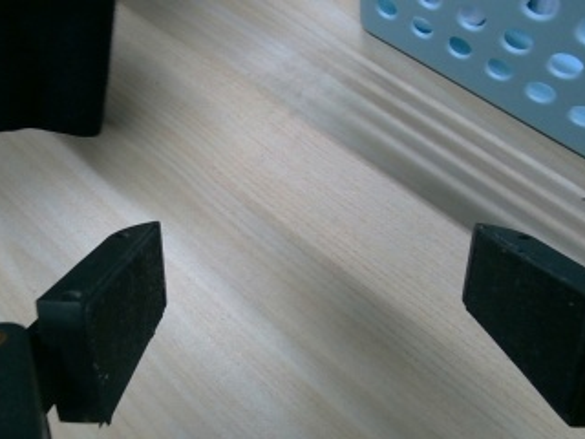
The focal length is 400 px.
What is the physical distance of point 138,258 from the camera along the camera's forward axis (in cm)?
7.9

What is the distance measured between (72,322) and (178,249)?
0.102m

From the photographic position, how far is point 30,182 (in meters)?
0.178

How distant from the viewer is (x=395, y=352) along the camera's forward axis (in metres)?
0.143

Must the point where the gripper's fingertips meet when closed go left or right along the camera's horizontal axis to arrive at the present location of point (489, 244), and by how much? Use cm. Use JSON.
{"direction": "right", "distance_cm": 3.8}

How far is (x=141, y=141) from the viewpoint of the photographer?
17.4cm

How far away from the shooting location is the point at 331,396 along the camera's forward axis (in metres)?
0.143

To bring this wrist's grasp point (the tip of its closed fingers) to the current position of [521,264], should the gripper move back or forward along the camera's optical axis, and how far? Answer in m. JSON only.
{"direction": "back", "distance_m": 0.033}

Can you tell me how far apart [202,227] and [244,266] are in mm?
24

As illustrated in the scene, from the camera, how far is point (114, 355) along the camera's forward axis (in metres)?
0.069

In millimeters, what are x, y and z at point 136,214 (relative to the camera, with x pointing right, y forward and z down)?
(-67, 167, -2)

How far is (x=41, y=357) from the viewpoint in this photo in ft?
0.203

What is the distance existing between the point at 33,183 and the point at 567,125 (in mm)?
216

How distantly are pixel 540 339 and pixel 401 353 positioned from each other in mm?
71

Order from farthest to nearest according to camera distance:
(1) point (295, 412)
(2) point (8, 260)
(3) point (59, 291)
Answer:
(2) point (8, 260)
(1) point (295, 412)
(3) point (59, 291)

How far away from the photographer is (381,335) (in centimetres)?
14.4

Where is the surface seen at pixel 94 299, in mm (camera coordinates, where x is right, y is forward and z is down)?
(-32, 62, 13)

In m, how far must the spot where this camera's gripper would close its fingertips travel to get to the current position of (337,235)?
0.043

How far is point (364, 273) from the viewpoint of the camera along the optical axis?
0.150 metres

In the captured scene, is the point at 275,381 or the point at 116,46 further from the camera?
the point at 116,46

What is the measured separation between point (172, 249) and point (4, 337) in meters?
0.103

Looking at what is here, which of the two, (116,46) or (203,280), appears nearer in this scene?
(203,280)

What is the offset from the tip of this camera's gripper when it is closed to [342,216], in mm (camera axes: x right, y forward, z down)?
(14, 42, -7)

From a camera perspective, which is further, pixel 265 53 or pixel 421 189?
pixel 265 53

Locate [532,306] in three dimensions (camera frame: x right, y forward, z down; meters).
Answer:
(0.046, 0.078, 0.017)

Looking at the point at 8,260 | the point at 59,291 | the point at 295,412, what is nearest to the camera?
the point at 59,291

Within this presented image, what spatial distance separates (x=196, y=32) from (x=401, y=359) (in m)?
0.164
